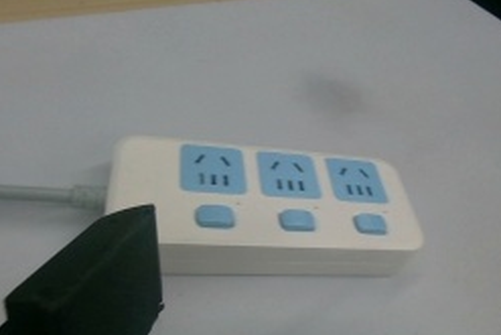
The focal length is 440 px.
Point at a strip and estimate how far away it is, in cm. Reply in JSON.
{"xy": [266, 206], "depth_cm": 22.9}
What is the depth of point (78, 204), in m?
0.21
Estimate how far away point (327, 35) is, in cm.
43.2
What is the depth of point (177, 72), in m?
0.33
